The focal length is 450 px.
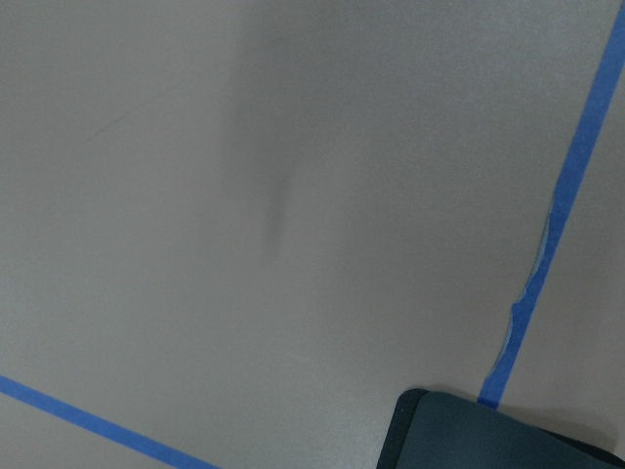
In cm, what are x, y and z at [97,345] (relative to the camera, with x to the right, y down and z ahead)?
(-12.4, 6.5, 25.9)

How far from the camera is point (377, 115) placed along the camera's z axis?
0.223 meters

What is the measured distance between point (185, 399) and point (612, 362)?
0.219m

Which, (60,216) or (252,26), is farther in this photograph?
(60,216)

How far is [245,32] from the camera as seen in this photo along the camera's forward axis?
23.3cm

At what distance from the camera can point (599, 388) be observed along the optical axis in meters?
0.213

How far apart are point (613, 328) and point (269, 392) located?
17.2cm

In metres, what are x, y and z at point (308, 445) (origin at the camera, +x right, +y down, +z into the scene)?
(-0.002, 0.113, 0.240)

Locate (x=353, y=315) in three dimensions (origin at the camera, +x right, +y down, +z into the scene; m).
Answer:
(0.021, 0.042, 0.232)

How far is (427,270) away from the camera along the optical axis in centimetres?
22.4

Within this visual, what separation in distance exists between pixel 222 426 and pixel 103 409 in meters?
0.073

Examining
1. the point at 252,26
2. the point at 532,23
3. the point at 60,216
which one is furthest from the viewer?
the point at 60,216

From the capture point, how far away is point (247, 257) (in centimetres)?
24.0

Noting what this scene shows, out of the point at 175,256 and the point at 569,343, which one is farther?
the point at 175,256

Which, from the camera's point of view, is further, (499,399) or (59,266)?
(59,266)

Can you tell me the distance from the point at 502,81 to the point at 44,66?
0.247 meters

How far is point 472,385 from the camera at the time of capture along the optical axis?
0.223 metres

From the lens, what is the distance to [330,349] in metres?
0.235

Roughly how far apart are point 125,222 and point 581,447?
0.259 m

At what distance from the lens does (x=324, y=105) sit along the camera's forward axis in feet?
0.747

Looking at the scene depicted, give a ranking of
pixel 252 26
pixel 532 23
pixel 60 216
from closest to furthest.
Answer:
pixel 532 23, pixel 252 26, pixel 60 216

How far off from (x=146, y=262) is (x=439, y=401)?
171mm

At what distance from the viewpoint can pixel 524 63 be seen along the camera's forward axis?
0.210 m
